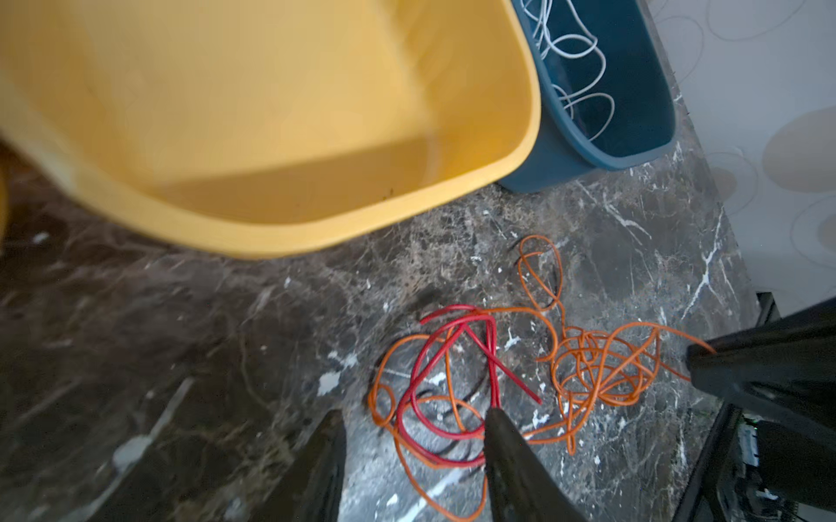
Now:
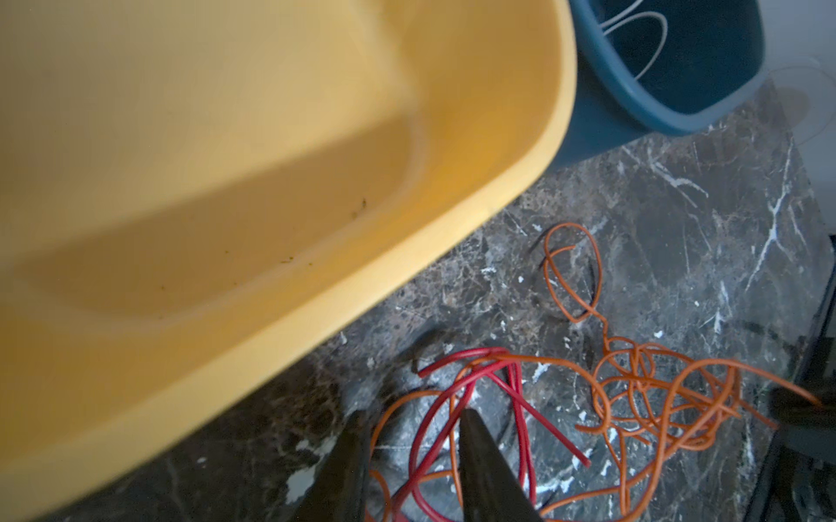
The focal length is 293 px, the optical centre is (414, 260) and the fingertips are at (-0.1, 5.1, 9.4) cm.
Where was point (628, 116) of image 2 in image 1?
[576, 153]
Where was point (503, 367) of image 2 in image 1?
[483, 322]
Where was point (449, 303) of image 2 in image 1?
[445, 276]
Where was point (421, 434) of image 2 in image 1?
[419, 364]
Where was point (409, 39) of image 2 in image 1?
[432, 87]
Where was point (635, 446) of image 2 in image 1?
[584, 423]
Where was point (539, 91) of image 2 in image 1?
[515, 127]
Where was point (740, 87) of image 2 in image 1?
[660, 146]
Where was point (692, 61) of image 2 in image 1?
[626, 126]
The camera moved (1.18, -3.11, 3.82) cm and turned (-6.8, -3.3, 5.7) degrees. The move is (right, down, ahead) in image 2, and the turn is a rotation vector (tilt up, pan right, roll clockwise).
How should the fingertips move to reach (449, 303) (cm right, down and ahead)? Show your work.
Match in image 1: (445, 276)
Lens distortion: small
Without the rotation = (445, 276) rotated by (6.8, 3.3, -5.7) degrees = (462, 237)
Disparity in y = 237 - 303 = -66 px
Pixels from centre = 237 - 260 = -23 px
Depth = (focal length * move down - pixels from centre * move ahead) / disparity = (293 * (-3.11) - (-23) * 3.82) / (-66) = (-911.23 - (-87.86)) / (-66) = -823.37 / (-66) = 12.5 cm
Right of the camera = (x - centre x) * depth / focal length = (449 - 414) * 12.5 / 293 = 1.5 cm
Down from the camera = (y - centre y) * depth / focal length = (303 - 260) * 12.5 / 293 = 1.8 cm
Offset = (right, down, depth) - fingertips = (1.5, 1.8, 12.5) - (-0.1, 5.1, 9.4) = (1.6, -3.3, 3.1) cm
Is that point where the fingertips would close? no
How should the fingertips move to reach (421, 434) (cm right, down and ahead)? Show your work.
Match in image 1: (419, 364)
Lens distortion: small
Without the rotation = (419, 364) rotated by (6.8, 3.3, -5.7) degrees = (444, 325)
Disparity in y = 325 - 434 = -109 px
Pixels from centre = 325 - 260 = 65 px
Depth = (focal length * move down - pixels from centre * move ahead) / disparity = (293 * (-3.11) - 65 * 3.82) / (-109) = (-911.23 - 248.3) / (-109) = -1159.53 / (-109) = 10.6 cm
Right of the camera ~ 0.2 cm
Down from the camera ~ 5.9 cm
Offset = (right, down, depth) - fingertips = (0.2, 5.9, 10.6) - (-0.1, 5.1, 9.4) = (0.3, 0.8, 1.2) cm
Is that point where the fingertips would close? maybe
